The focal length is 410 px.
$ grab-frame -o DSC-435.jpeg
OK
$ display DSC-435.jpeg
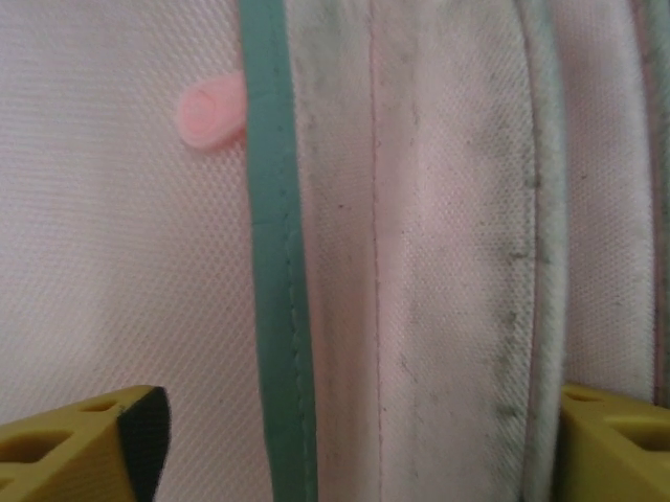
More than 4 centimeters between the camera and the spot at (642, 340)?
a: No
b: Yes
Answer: b: Yes
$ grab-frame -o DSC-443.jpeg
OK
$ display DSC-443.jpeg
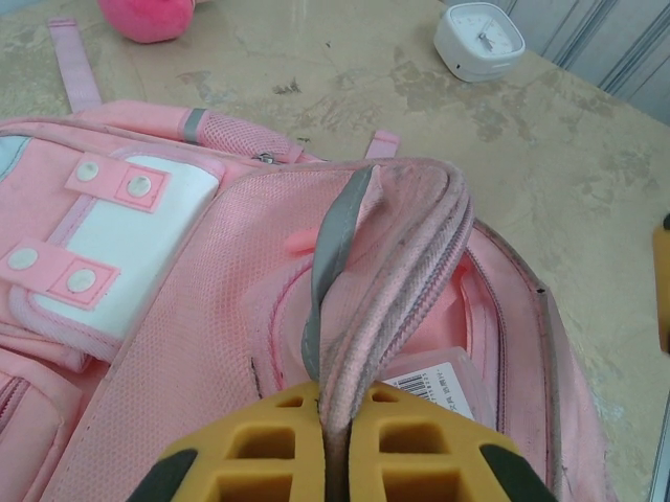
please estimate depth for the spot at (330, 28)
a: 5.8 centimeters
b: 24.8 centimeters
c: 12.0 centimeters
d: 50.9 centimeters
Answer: d: 50.9 centimeters
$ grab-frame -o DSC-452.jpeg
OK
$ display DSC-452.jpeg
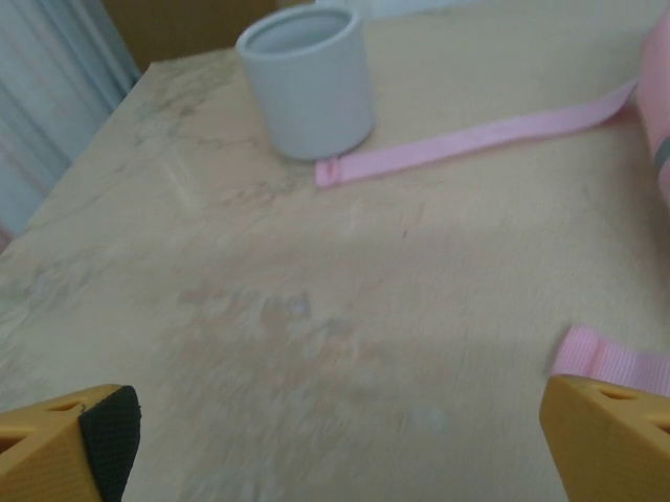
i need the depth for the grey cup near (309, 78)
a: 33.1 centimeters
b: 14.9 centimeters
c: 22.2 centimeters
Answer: c: 22.2 centimeters
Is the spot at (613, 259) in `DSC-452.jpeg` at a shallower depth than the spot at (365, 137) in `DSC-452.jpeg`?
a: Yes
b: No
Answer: a: Yes
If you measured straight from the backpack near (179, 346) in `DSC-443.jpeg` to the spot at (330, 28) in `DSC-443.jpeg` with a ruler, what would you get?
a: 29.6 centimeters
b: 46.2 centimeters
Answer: b: 46.2 centimeters
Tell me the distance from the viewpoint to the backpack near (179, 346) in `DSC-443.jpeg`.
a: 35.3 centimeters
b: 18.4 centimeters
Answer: b: 18.4 centimeters
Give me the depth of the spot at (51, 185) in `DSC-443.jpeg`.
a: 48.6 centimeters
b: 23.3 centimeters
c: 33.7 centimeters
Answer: b: 23.3 centimeters
